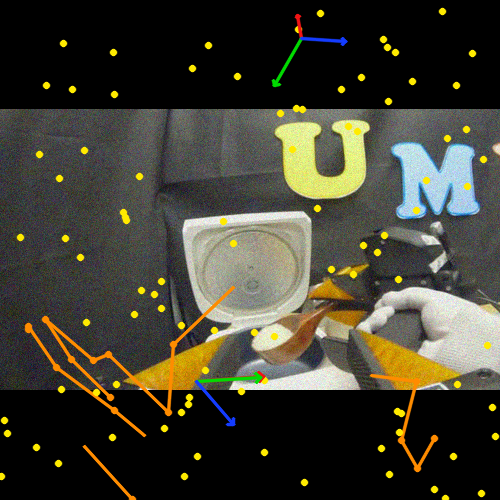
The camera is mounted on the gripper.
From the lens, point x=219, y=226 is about 16.7 inches away.
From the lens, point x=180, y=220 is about 38.3 inches away.
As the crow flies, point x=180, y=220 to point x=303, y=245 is 25.2 inches.
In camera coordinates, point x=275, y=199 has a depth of 34.2 inches.
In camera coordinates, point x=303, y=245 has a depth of 19.0 inches.
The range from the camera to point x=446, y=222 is 25.8 inches.
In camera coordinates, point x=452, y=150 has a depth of 23.5 inches.
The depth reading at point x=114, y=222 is 30.2 inches.
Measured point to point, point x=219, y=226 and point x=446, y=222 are 30.5 inches apart.
